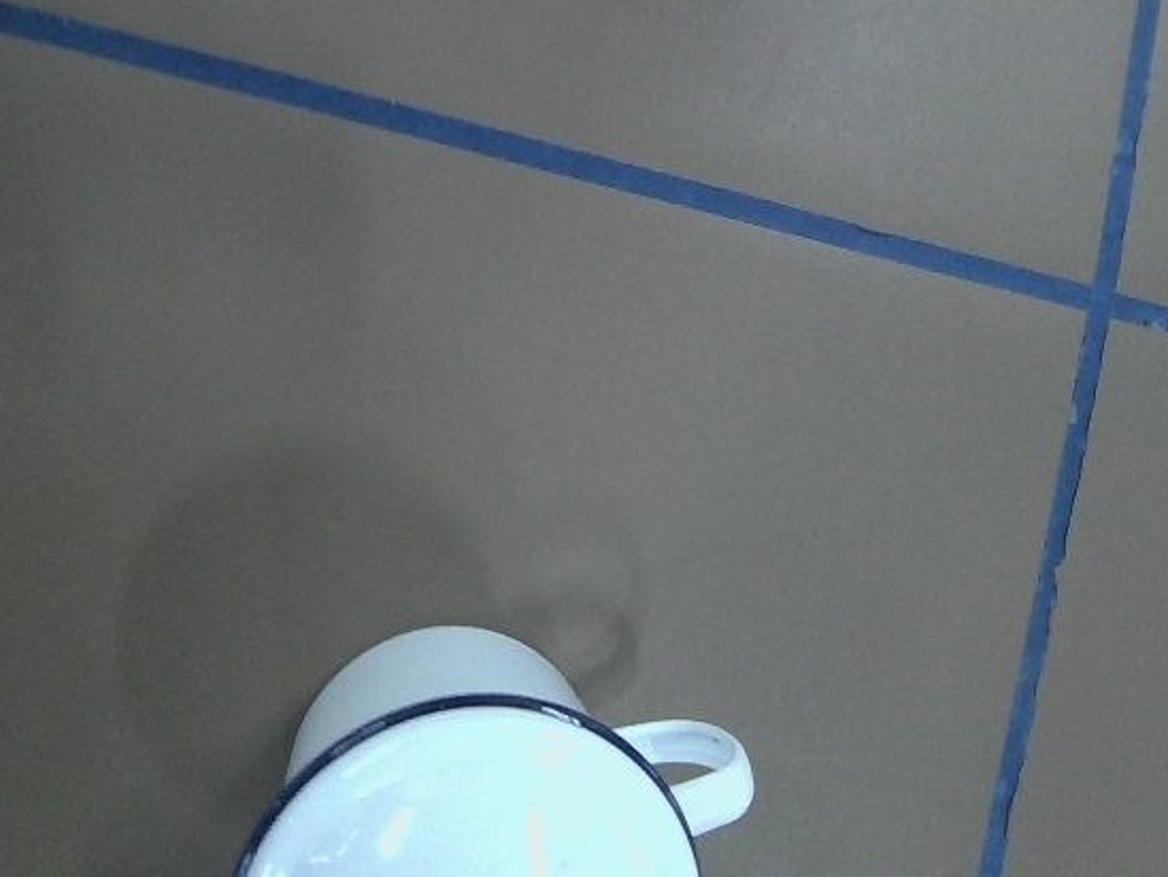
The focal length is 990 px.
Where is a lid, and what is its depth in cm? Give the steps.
Pixel: (475, 786)
Edge pixels: (288, 786), (666, 786)
Size in the image = 666 − 288 = 378 px
Real size ≈ 8.8 cm
Depth = focal length × real size ÷ size in the image = 990 × 8.8 ÷ 378 = 23.0 cm
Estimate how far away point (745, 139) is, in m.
0.346
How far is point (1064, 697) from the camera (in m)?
0.365
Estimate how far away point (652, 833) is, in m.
0.232
